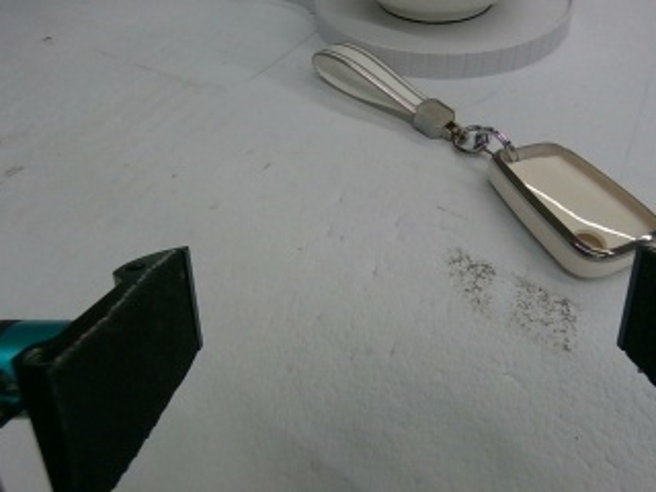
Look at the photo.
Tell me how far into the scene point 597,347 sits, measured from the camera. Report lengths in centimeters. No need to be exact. I'd say 14 centimeters.
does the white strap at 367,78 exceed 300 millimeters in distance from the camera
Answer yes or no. No.
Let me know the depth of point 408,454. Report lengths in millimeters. Maybe 129 millimeters.
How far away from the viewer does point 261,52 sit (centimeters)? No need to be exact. Estimated at 29 centimeters.
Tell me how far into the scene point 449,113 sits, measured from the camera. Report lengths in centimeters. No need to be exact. Around 21 centimeters.
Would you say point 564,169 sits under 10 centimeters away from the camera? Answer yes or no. No.
